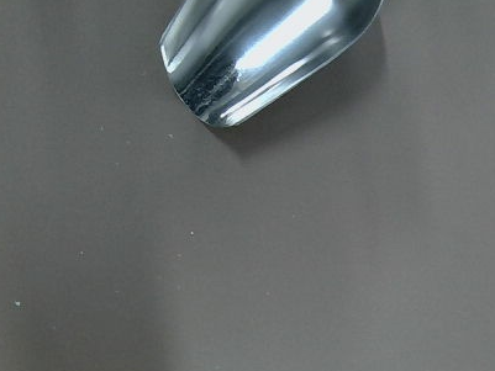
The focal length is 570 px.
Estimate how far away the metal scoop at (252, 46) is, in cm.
33.9
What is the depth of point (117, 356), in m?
0.356
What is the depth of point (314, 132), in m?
0.356
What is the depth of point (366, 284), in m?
0.356
